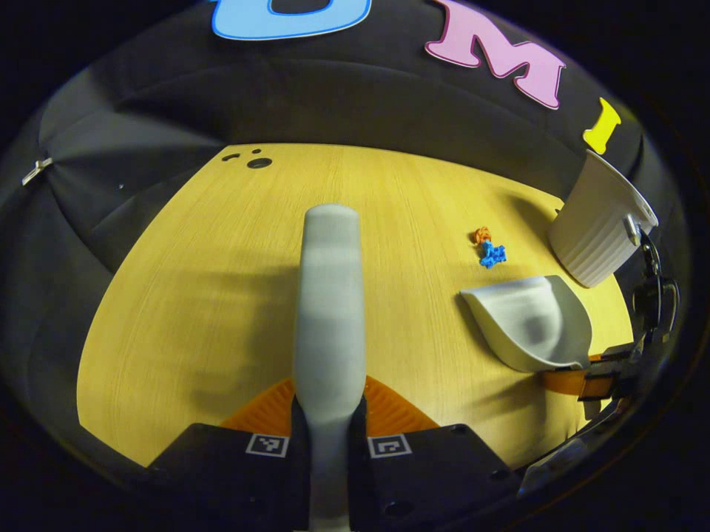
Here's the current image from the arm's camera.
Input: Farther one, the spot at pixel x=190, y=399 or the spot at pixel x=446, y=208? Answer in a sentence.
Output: The spot at pixel x=446, y=208 is the farther one.
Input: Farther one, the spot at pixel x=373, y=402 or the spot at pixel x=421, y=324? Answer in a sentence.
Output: The spot at pixel x=421, y=324 is the farther one.
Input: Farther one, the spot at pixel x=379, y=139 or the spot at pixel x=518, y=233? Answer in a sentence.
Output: The spot at pixel x=379, y=139 is the farther one.
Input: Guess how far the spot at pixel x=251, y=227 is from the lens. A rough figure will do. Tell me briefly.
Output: Close to 30cm.
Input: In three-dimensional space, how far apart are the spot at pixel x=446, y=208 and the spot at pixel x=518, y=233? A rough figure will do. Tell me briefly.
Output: approx 17cm
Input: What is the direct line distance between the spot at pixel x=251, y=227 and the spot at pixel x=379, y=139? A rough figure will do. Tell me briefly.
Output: Somewhere around 39cm.
